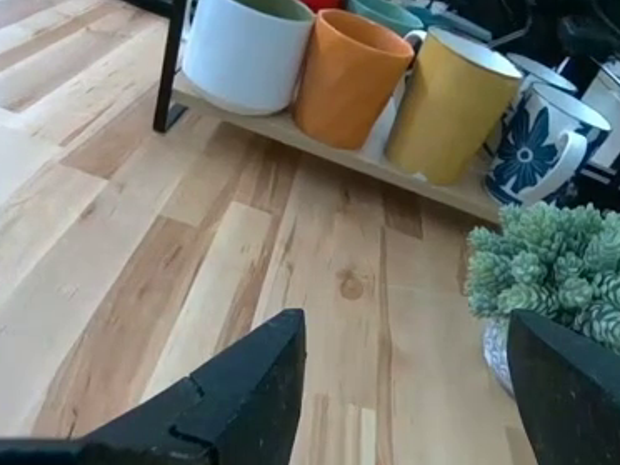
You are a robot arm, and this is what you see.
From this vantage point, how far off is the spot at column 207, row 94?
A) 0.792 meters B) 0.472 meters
B
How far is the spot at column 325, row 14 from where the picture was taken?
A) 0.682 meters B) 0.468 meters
B
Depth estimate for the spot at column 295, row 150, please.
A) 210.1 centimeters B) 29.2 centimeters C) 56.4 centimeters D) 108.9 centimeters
C
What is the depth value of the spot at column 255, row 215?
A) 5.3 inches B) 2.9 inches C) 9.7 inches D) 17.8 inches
D
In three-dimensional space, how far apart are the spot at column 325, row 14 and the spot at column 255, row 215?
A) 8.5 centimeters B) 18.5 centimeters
B
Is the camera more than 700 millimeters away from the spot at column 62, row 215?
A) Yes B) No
B
